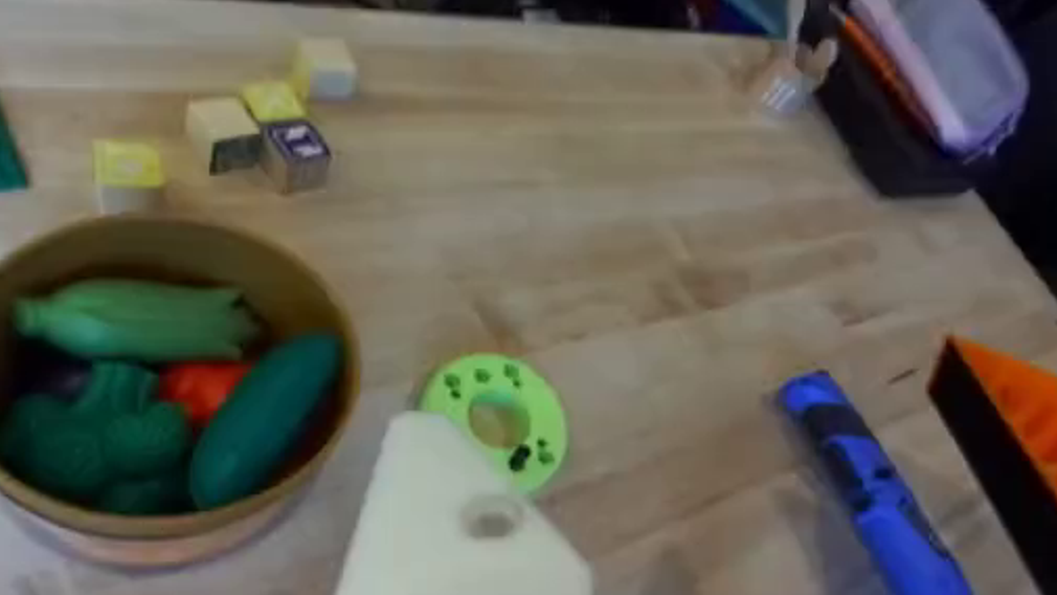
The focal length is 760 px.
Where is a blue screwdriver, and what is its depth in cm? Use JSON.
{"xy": [878, 524], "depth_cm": 51.7}
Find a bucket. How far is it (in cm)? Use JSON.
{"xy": [137, 535], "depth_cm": 27.3}
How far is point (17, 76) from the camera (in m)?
0.435
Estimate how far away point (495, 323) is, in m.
0.494
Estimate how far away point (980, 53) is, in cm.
76.4
